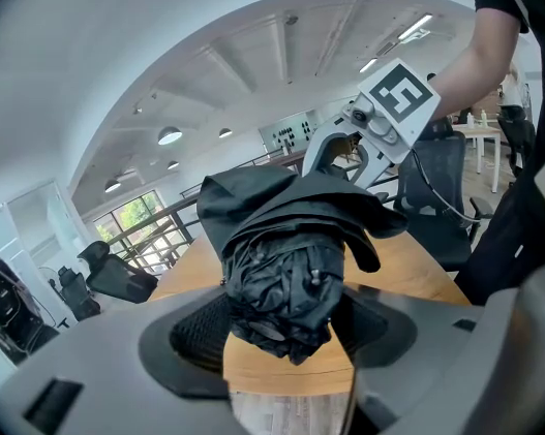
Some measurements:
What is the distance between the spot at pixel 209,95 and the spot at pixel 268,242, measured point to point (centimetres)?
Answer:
566 cm.
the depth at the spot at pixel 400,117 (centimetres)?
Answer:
12 cm.
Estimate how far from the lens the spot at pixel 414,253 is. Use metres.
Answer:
0.30 m.
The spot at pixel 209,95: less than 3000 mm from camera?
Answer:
No.
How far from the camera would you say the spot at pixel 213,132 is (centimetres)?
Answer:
522 cm.
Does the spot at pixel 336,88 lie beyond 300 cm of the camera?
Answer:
Yes.
